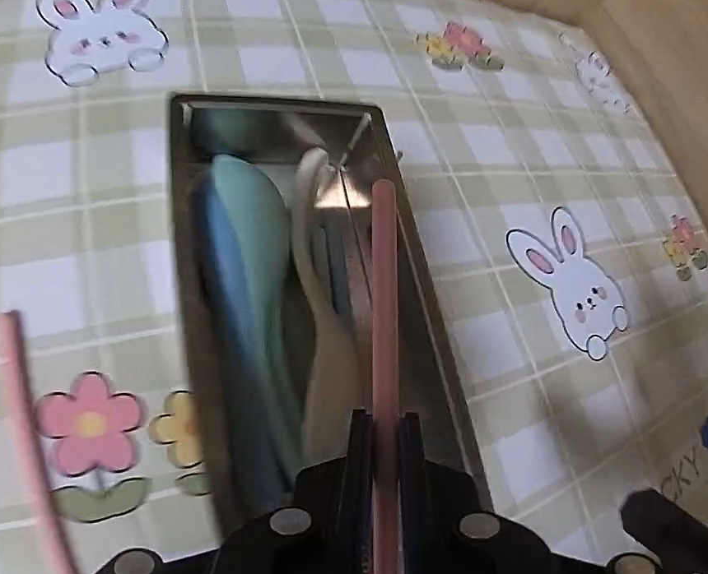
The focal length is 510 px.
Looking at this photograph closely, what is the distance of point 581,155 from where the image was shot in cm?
35.4

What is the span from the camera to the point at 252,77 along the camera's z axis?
0.26 meters

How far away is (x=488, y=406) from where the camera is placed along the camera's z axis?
23.1cm

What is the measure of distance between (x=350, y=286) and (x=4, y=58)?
22.8 centimetres

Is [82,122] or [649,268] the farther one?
[649,268]

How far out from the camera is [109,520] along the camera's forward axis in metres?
0.15

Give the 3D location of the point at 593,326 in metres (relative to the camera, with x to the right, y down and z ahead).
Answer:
(0.145, 0.024, 0.282)

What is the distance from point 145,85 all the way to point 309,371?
0.17 metres

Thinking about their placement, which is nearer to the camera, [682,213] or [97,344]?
[97,344]

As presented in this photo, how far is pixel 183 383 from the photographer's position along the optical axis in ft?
0.61

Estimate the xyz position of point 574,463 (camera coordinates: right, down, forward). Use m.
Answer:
(0.114, 0.093, 0.236)

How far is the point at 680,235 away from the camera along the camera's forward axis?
372 mm

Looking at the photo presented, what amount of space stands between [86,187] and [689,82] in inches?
19.90

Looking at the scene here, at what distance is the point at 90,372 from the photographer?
0.17 m

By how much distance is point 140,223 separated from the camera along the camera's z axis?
20.4 centimetres

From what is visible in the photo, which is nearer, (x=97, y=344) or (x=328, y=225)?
(x=97, y=344)

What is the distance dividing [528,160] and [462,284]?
0.12 meters

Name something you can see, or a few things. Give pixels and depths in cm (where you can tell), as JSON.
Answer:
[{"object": "steel tray", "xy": [421, 352], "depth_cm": 19.0}, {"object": "green spoon", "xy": [247, 243], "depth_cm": 19.4}, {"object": "pink chopstick", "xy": [384, 325], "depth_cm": 13.7}, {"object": "cream spoon", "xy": [325, 341]}]
